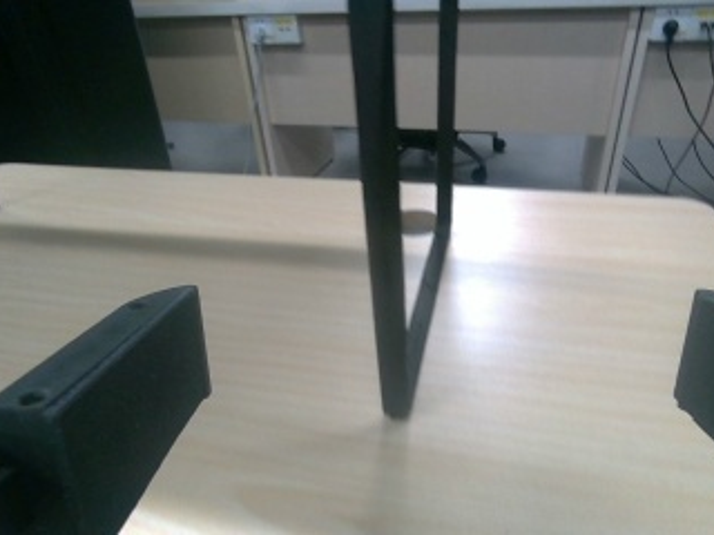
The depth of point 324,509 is 19 cm.
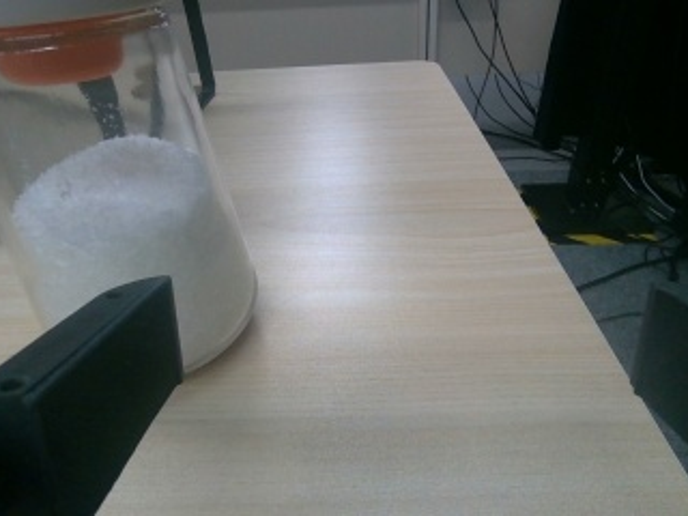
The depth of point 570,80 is 114 cm.
